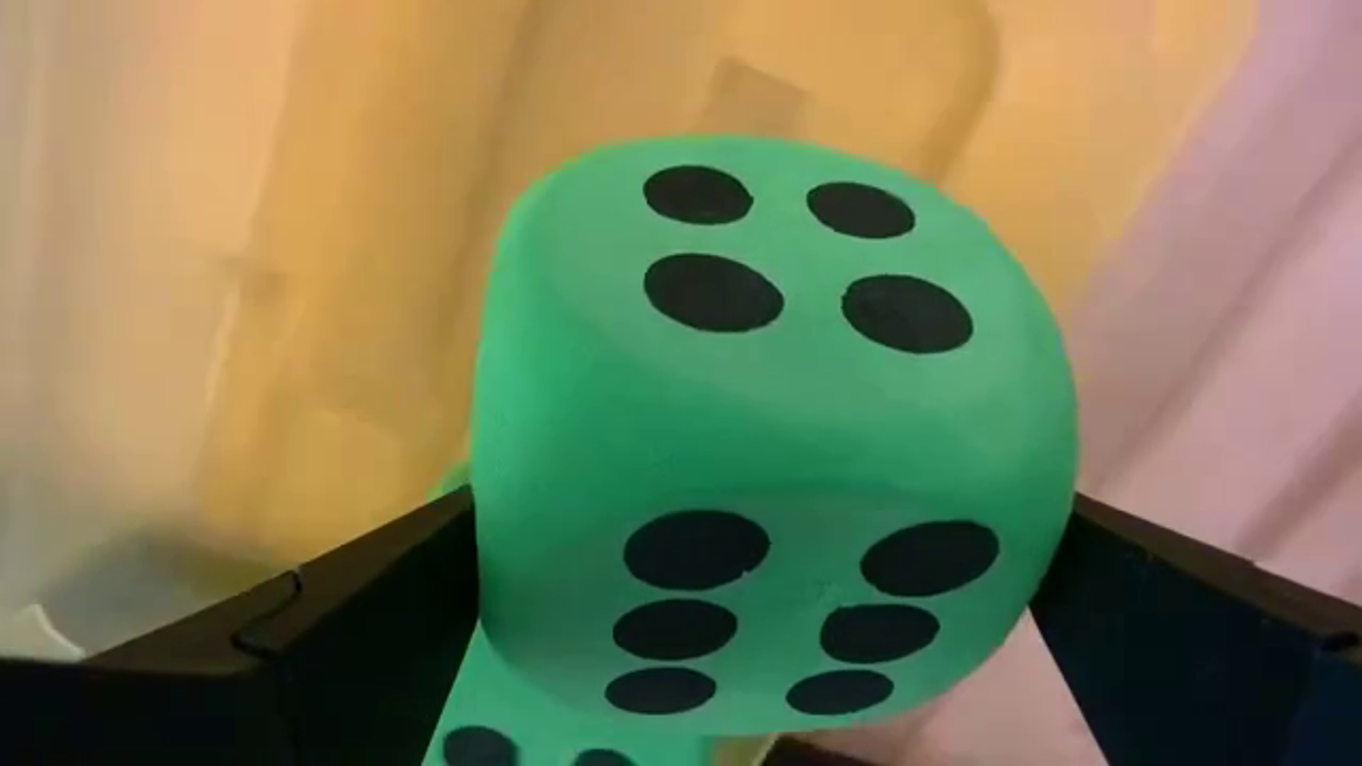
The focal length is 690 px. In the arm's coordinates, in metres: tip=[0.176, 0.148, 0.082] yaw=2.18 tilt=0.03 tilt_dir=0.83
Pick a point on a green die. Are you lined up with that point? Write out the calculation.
Green die: pixel (769, 426)
Where the gripper would land: (750, 509)
Error right in the picture ≈ -0.001 m
Error up in the picture ≈ 0.026 m
Picture right, in the arm's axes = (cos(yaw), sin(yaw)) = (cos(2.18), sin(2.18)) = (-0.572, 0.820)
Picture up, in the arm's axes = (-sin(yaw), cos(yaw)) = (-0.820, -0.572)
Move = error right × picture right + error up × picture up = -0.001 × (-0.572, 0.820) + 0.026 × (-0.820, -0.572) = (-0.021, -0.016) m
Goal = tip + move = (0.176, 0.148) + (-0.021, -0.016) = (0.155, 0.132) m
Length of the move = √((-0.021)² + (-0.016)²) = 0.026 m
Lined up (within 0.02 m)? 0.026 ≥ 0.02, so no
